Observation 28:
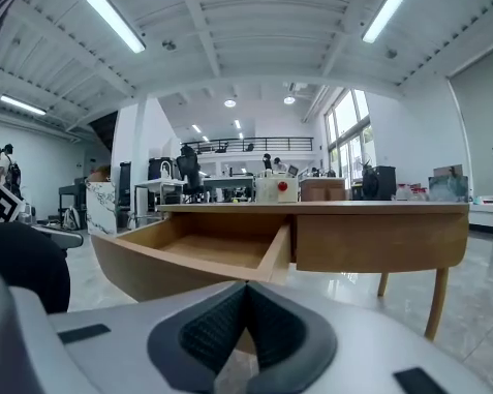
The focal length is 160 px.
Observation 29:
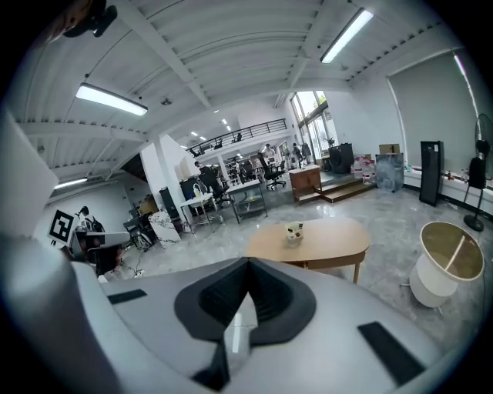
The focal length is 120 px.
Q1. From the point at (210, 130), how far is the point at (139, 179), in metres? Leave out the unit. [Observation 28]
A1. 5.45

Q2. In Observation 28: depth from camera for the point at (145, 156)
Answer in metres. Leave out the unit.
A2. 2.60

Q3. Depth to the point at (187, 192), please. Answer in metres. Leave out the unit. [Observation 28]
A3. 2.69

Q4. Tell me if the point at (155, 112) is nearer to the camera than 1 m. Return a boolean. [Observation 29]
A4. False

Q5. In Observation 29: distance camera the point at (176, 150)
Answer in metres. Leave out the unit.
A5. 4.24

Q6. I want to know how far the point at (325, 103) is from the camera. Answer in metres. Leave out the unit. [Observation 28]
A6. 6.22

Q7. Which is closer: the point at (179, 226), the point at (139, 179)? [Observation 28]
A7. point at (179, 226)

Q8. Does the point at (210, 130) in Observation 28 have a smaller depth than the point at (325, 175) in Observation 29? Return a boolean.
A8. False

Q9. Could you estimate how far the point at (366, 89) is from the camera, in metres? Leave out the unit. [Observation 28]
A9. 2.32

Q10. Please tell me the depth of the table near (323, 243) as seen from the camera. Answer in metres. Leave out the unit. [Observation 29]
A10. 0.73

